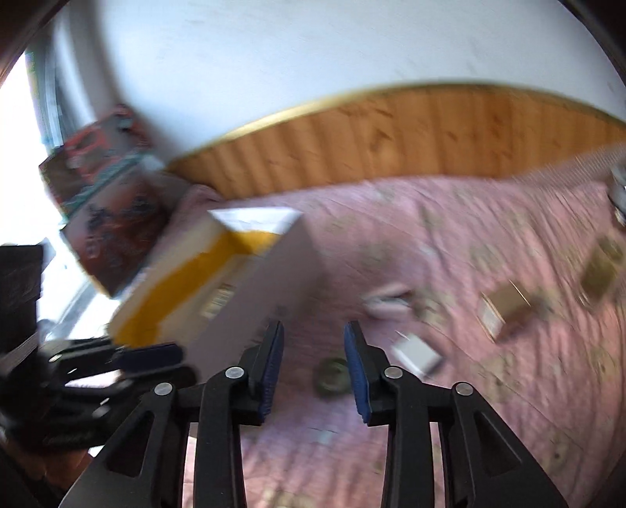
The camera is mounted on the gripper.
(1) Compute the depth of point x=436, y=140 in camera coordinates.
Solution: Roughly 16.7 inches
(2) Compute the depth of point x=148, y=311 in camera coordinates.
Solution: Roughly 13.3 inches
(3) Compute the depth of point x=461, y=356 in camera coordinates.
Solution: Roughly 8.2 inches
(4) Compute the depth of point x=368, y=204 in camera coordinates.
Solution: Roughly 19.2 inches
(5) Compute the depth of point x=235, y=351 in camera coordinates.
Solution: Roughly 8.8 inches
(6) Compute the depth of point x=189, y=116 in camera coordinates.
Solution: Roughly 23.6 inches
